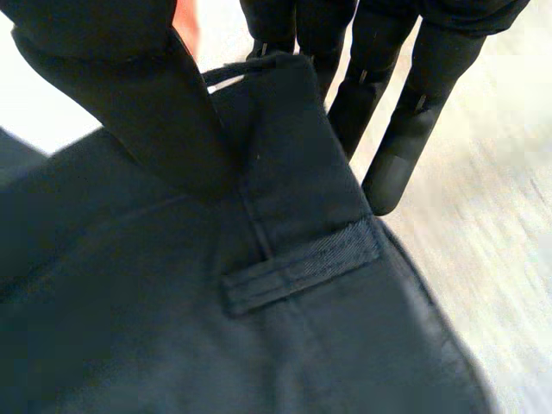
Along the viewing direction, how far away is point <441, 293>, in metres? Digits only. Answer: 0.513
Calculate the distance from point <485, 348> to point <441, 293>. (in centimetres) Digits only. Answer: 9.0
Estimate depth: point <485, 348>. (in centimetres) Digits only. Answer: 47.7
